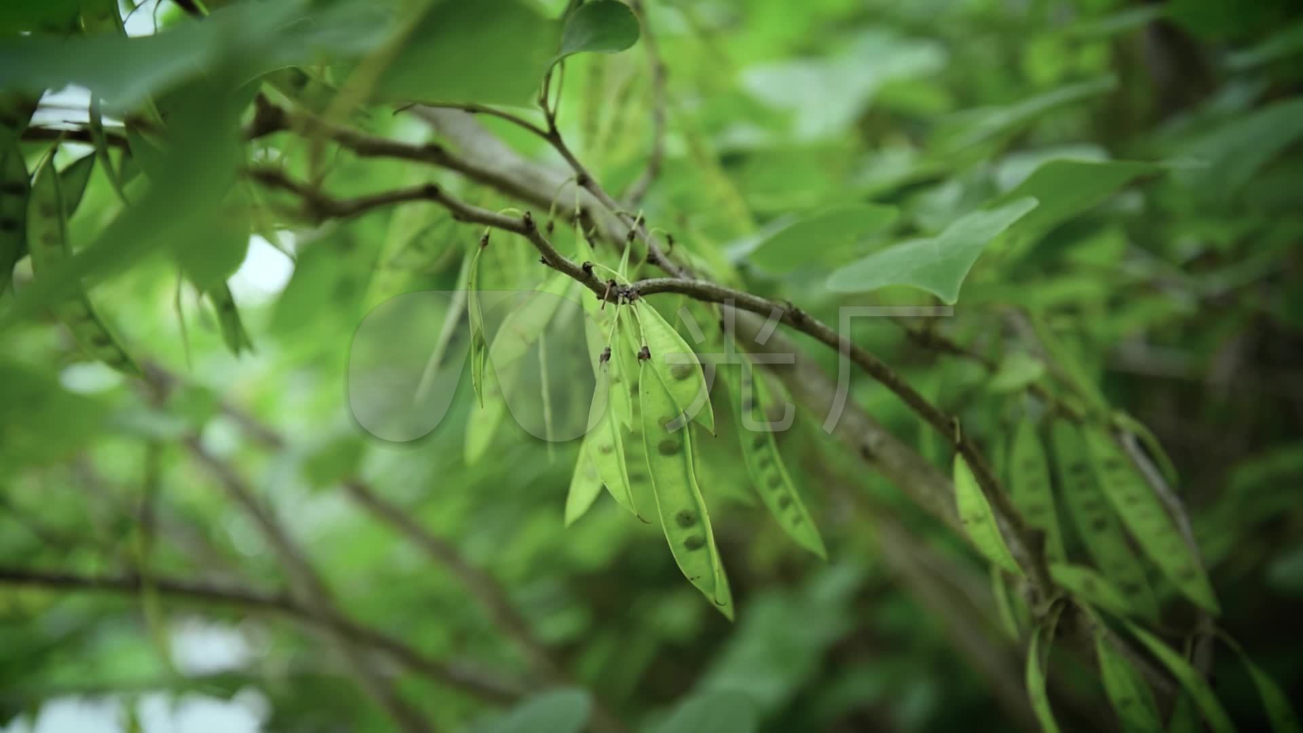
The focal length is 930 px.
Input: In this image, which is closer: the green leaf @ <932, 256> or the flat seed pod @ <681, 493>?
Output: The flat seed pod.
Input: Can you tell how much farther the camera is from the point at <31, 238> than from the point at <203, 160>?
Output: 113 millimetres.
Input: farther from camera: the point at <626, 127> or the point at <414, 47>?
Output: The point at <626, 127>.
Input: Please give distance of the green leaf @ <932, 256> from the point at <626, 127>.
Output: 182 millimetres.
